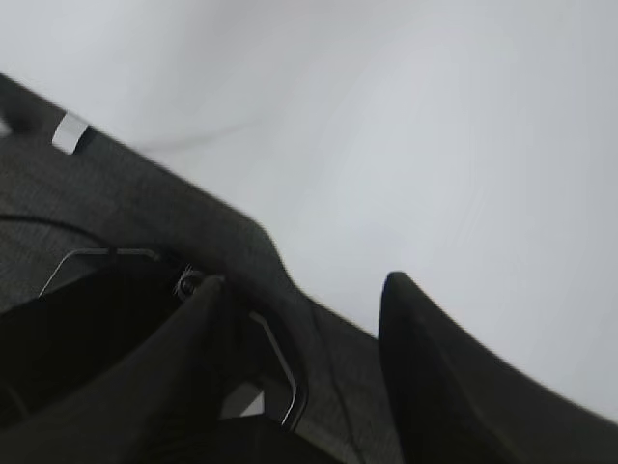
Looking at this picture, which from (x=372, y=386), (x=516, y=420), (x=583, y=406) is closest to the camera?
(x=516, y=420)

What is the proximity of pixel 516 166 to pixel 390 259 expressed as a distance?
103 mm

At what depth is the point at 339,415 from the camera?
40.81 inches

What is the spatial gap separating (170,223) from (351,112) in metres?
0.89

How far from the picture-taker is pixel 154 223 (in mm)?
1139

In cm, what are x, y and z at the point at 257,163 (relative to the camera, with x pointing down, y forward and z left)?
(-3.6, 33.3, 3.8)

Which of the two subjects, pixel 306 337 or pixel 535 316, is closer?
pixel 535 316

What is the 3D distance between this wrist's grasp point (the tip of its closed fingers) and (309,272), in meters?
0.20

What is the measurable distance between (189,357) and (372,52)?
0.30m

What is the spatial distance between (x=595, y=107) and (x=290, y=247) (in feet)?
0.72

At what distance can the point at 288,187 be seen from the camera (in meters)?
0.33

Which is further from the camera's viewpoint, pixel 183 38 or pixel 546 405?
pixel 183 38

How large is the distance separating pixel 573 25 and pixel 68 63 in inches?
14.30

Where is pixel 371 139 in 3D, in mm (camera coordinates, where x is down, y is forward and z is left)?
(-52, 327, -41)

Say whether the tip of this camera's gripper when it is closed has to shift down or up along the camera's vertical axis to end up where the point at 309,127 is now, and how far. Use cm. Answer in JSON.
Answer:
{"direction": "up", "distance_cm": 8.7}

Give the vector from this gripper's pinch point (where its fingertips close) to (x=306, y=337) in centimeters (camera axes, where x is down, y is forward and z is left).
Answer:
(25.2, 94.6, 0.9)

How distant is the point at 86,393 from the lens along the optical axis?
7.2 centimetres

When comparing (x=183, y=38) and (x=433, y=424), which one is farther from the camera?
(x=183, y=38)

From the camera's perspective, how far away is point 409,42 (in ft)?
1.10

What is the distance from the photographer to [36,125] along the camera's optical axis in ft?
3.96

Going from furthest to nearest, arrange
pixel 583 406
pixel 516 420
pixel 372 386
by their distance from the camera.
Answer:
1. pixel 372 386
2. pixel 583 406
3. pixel 516 420

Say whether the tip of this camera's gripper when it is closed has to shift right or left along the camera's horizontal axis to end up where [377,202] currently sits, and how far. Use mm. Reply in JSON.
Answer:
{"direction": "right", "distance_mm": 46}

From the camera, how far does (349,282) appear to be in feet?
1.02

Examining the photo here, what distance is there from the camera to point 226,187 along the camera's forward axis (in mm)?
332

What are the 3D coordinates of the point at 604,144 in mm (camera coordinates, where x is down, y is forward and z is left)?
(-45, 309, -190)

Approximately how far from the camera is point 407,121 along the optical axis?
32.6cm

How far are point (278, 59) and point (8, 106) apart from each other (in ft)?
3.78
